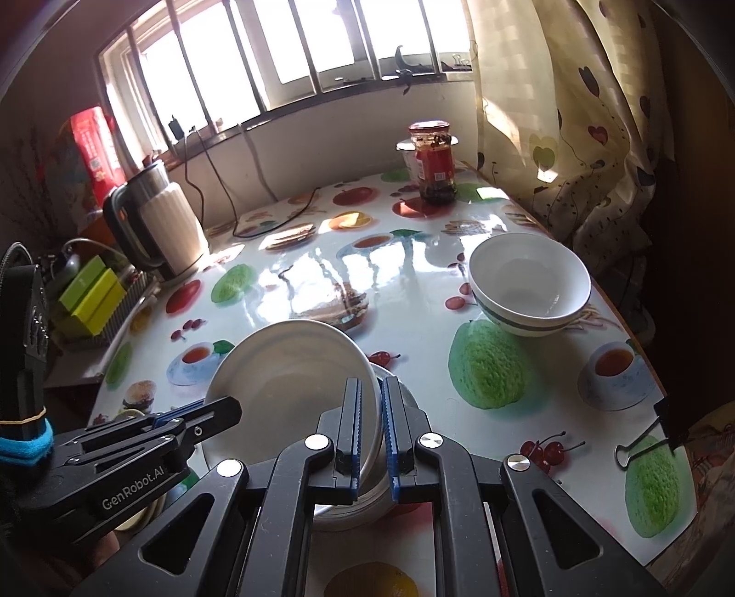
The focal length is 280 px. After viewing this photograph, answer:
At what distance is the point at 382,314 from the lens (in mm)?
294

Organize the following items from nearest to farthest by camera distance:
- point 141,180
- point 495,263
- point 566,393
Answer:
point 566,393 → point 495,263 → point 141,180

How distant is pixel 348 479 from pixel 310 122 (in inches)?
27.02

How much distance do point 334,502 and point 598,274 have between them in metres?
0.631

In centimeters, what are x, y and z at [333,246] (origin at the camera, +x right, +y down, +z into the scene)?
(-5.0, -9.9, 41.2)

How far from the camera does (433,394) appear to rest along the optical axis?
219mm

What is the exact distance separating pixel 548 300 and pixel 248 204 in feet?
2.315

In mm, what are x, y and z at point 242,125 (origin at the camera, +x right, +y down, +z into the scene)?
(-300, -451, 524)

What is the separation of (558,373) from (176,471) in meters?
0.265

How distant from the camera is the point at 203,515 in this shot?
4.9 cm

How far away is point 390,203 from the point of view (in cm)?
47.5

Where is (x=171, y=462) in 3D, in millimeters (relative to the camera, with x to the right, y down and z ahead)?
(-74, 57, 76)

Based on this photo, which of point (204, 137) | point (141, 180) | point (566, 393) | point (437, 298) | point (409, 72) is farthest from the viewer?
point (204, 137)

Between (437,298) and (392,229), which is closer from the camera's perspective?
(437,298)

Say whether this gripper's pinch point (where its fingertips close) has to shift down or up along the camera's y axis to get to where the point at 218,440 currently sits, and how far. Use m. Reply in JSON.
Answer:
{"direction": "down", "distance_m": 0.038}

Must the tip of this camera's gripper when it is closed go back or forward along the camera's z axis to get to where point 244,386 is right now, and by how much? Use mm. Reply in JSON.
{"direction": "forward", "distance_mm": 21}

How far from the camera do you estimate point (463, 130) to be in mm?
551

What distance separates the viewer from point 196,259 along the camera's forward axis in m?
0.483

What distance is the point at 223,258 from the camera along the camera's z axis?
48.8 cm

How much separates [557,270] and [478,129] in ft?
1.457

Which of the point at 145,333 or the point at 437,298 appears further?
the point at 145,333

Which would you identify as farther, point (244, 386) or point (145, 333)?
point (145, 333)

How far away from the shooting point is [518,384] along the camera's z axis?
0.203 meters

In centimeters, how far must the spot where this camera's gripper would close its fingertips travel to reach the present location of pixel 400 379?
11.2

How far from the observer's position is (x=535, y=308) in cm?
23.5

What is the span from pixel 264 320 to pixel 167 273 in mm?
306

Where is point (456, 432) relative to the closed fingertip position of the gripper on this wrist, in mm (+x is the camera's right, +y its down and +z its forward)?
(66, 54, 63)
